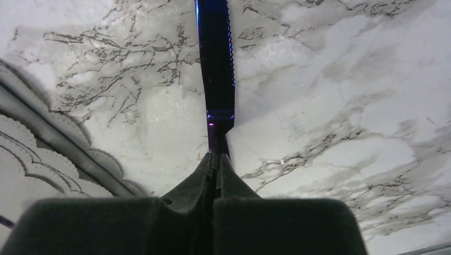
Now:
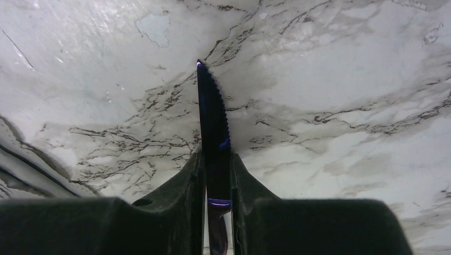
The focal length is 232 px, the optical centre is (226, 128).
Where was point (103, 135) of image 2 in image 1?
[81, 41]
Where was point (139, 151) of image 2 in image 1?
[121, 62]
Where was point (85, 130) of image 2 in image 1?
[61, 35]
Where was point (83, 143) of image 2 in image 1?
[60, 55]
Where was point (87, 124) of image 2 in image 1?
[62, 27]
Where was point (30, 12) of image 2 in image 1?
out of view
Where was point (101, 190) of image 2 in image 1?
[85, 123]
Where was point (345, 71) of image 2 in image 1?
out of view
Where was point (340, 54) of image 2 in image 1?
out of view
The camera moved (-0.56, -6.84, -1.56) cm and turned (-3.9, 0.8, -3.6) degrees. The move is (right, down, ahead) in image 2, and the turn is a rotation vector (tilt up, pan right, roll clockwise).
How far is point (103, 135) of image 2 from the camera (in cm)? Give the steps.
In image 1: (81, 41)
Lens distortion: small
With the camera's turn undone = (81, 41) rotated by (3.9, -0.8, 3.6) degrees = (78, 12)
Disparity in y = 12 - 135 = -123 px
Pixels from centre = 12 - 128 = -116 px
Depth = (focal length × move down - pixels from centre × move ahead) / disparity = (232 × (-6.84) - (-116) × (-1.56)) / (-123) = (-1586.88 - 180.96) / (-123) = -1767.84 / (-123) = 14.4 cm
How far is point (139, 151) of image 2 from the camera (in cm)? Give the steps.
In image 1: (121, 62)
Lens distortion: small
With the camera's turn undone = (121, 62) rotated by (3.9, -0.8, 3.6) degrees = (120, 37)
Disparity in y = 37 - 151 = -114 px
Pixels from centre = 37 - 128 = -91 px
Depth = (focal length × move down - pixels from centre × move ahead) / disparity = (232 × (-6.84) - (-91) × (-1.56)) / (-114) = (-1586.88 - 141.96) / (-114) = -1728.84 / (-114) = 15.2 cm
